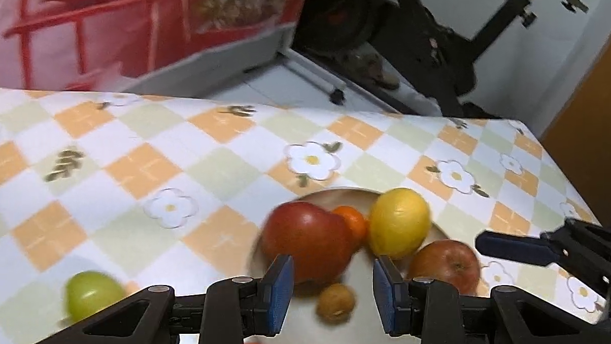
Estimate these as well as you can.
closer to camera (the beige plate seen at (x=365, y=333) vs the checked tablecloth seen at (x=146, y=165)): The beige plate.
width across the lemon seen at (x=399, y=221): 5.2 cm.
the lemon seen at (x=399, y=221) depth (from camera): 29.9 cm.
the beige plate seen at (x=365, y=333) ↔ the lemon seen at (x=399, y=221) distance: 9.2 cm.
